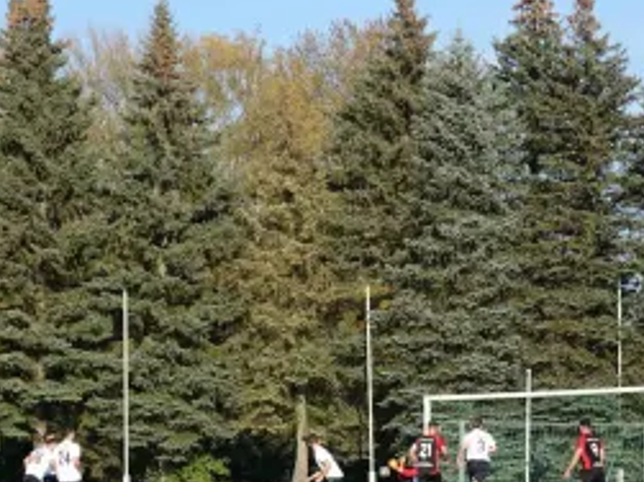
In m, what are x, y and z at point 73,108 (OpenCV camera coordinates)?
(-9.33, -4.96, 66.03)

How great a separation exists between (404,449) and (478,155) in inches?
426

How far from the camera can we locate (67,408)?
65.1 metres

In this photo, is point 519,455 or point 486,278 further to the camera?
point 486,278

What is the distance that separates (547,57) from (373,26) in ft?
38.0

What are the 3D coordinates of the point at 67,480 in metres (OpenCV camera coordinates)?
(-5.62, 5.31, 38.68)

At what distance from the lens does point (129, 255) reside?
6517 centimetres

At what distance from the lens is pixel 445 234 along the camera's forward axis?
202 feet

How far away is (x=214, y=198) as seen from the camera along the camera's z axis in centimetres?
6525

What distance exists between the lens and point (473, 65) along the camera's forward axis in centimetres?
6339

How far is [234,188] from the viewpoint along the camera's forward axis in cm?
6613

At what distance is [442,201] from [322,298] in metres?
5.82

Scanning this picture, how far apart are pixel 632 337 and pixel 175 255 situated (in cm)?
1653

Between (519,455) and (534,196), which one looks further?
(534,196)

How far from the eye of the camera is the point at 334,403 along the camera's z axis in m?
65.3

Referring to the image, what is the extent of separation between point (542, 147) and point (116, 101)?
20.1 m

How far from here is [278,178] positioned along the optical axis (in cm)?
6580

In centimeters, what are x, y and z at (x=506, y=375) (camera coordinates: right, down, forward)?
(632, 462, 6085)

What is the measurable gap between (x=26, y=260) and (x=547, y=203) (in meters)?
19.1

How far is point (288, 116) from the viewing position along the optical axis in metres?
66.5

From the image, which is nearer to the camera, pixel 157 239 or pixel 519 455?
pixel 519 455
